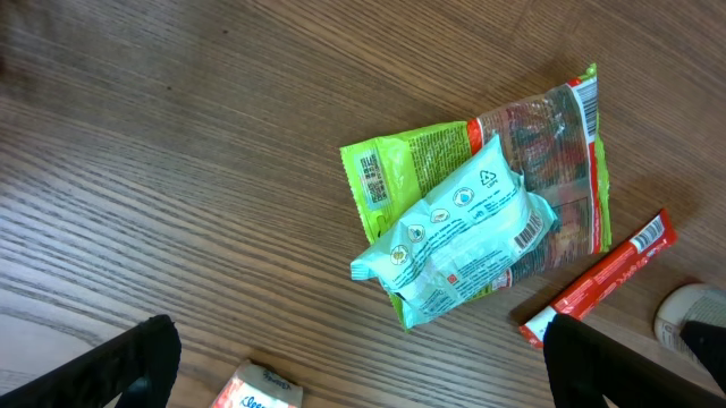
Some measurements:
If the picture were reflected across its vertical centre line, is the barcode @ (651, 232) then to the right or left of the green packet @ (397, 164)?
Left
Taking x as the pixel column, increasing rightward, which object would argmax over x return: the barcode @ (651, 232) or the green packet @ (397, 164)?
The barcode
